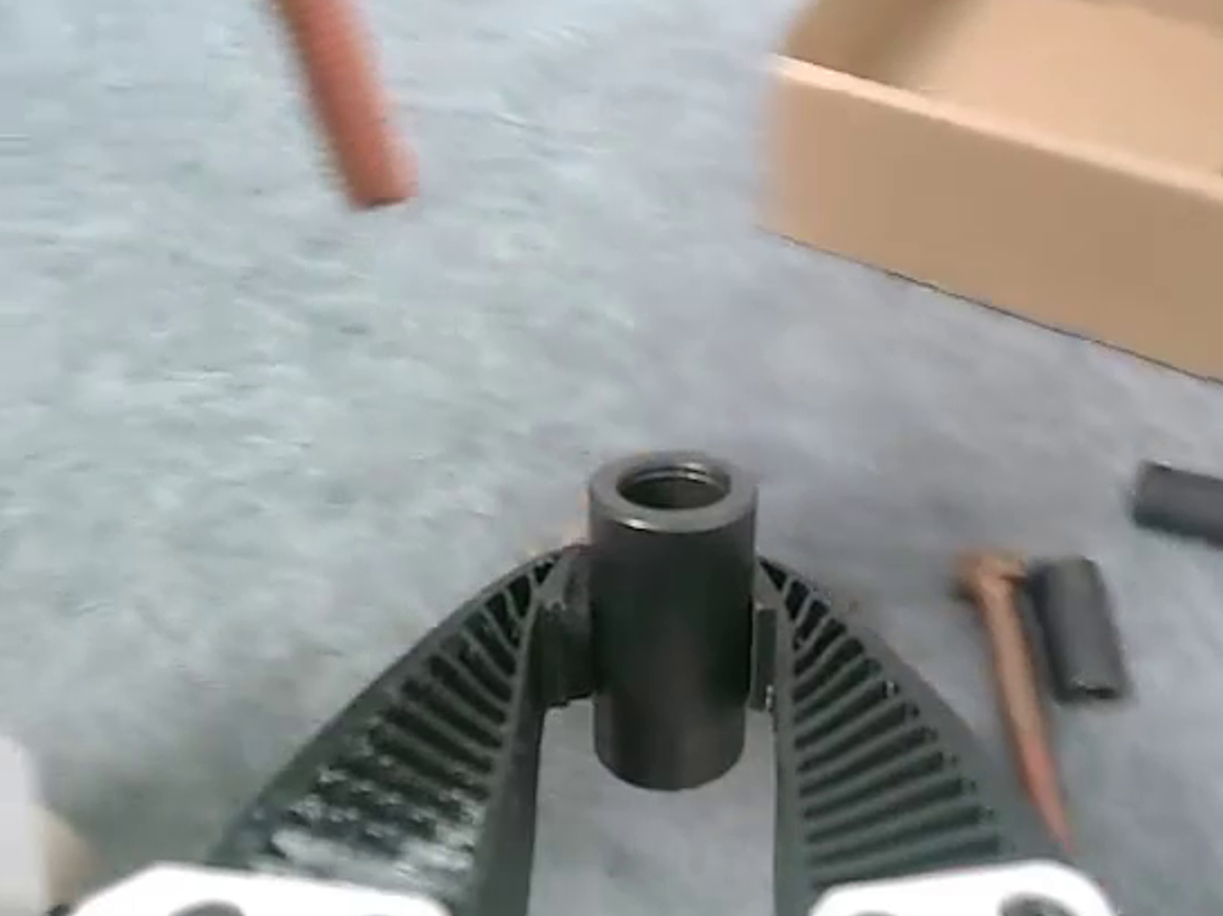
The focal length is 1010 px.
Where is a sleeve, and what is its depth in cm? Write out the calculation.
Location: (668, 601)
Edge pixels: (671, 451), (671, 789)
Span in pixels = 789 − 451 = 338 px
Actual span ≈ 4.2 cm
Distance from the camera = focal length × actual span ÷ span in pixels = 1010 × 4.2 ÷ 338 = 12.6 cm
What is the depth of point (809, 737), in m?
0.099
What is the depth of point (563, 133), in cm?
38.7
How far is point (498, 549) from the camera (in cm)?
28.4
